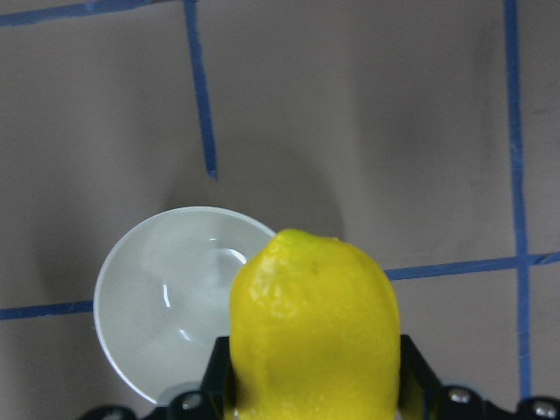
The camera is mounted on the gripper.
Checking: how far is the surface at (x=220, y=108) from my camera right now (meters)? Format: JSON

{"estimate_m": 0.323}

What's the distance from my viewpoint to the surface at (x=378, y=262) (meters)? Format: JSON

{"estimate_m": 0.340}

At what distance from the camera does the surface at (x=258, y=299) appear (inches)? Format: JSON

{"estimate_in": 5.4}

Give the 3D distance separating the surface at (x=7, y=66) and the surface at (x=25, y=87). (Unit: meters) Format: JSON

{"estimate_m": 0.022}

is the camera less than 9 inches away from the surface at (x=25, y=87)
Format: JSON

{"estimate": false}

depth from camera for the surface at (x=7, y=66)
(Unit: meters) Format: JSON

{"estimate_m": 0.323}

